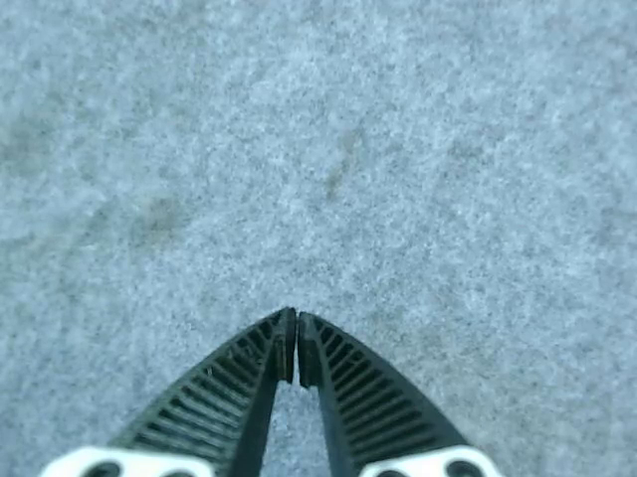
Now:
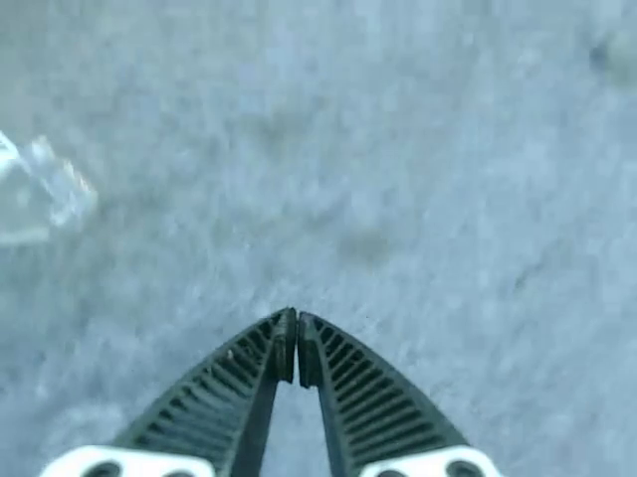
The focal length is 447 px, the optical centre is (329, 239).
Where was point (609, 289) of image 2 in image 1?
[424, 148]
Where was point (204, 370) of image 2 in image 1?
on the gripper
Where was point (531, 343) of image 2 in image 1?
[364, 240]
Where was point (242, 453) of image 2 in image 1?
on the gripper
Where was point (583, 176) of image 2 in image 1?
[359, 36]
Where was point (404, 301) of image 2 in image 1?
[219, 254]
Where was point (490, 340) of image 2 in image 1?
[321, 255]
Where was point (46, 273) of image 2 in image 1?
out of view
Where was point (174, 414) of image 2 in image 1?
on the gripper
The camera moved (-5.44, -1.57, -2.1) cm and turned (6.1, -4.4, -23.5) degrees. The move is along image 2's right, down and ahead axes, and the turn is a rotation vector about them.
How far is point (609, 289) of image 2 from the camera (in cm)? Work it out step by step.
Match in image 1: (424, 148)
Lens distortion: small
With the camera's turn undone = (424, 148) rotated by (-6.1, 4.4, 23.5) degrees = (478, 247)
Parallax in x = 478 − 609 = -131 px
Pixels from centre = 478 − 329 = 149 px
Depth = (focal length × move right − pixels from centre × move ahead) / parallax = (447 × (-5.44) − 149 × (-2.1)) / (-131) = (-2431.68 − (-312.9)) / (-131) = -2118.78 / (-131) = 16.2 cm
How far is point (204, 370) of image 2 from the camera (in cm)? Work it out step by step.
Match in image 1: it moves with the camera, so can't triangulate
Depth ≈ 9.9 cm
